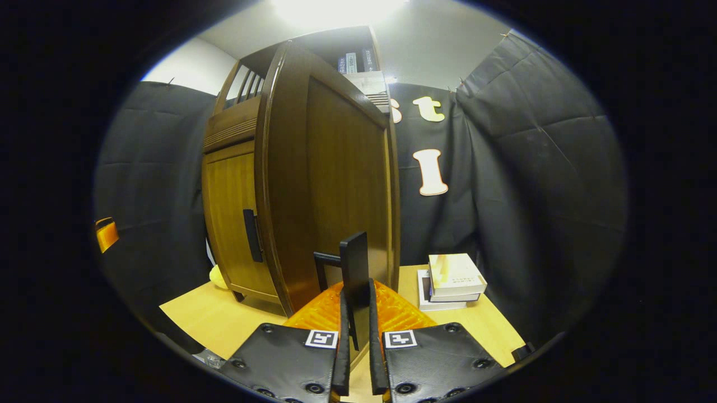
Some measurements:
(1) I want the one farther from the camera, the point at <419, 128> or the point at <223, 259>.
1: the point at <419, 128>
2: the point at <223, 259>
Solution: 1
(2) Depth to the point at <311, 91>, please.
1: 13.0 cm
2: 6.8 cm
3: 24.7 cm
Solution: 1
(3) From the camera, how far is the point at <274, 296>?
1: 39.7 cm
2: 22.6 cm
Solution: 1
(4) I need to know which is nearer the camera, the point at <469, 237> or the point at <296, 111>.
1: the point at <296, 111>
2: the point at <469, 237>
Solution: 1
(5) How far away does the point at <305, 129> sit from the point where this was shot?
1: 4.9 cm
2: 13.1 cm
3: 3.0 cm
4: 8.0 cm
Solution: 2
